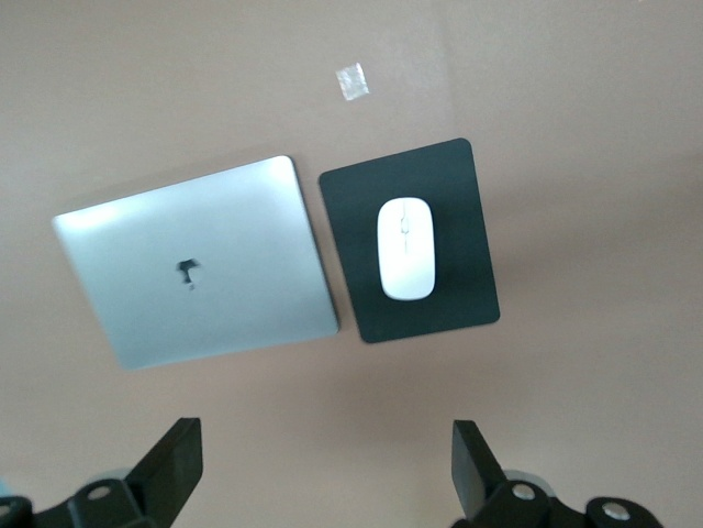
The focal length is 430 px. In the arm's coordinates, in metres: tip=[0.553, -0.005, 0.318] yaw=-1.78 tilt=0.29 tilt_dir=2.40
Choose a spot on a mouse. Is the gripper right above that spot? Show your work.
Mouse: pixel (406, 230)
Going straight down, the gripper lands at: (387, 233)
Gap right in the picture ≈ 0.021 m
Gap up in the picture ≈ 0.003 m
Picture right, in the arm's axes = (cos(yaw), sin(yaw)) = (cos(-1.78), sin(-1.78)) = (-0.208, -0.978)
Picture up, in the arm's axes = (-sin(yaw), cos(yaw)) = (0.978, -0.208)
Move = gap right · picture right + gap up · picture up = 0.021 · (-0.208, -0.978) + 0.003 · (0.978, -0.208) = (-0.001, -0.021) m
Target = tip + move = (0.553, -0.005) + (-0.001, -0.021) = (0.552, -0.026) m
Distance to move = √((-0.001)² + (-0.021)²) = 0.021 m
Lined up (within 0.02 m)? 0.021 ≥ 0.02, so no
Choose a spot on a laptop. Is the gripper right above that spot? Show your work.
Laptop: pixel (201, 266)
Going straight down, the gripper lands at: (387, 233)
Gap right in the picture ≈ -0.217 m
Gap up in the picture ≈ -0.043 m
Picture right, in the arm's axes = (cos(yaw), sin(yaw)) = (cos(-1.78), sin(-1.78)) = (-0.208, -0.978)
Picture up, in the arm's axes = (-sin(yaw), cos(yaw)) = (0.978, -0.208)
Move = gap right · picture right + gap up · picture up = -0.217 · (-0.208, -0.978) + (-0.043) · (0.978, -0.208) = (0.003, 0.221) m
Target = tip + move = (0.553, -0.005) + (0.003, 0.221) = (0.556, 0.216) m
Distance to move = √(0.003² + 0.221²) = 0.221 m
Lined up (within 0.02 m)? 0.221 ≥ 0.02, so no
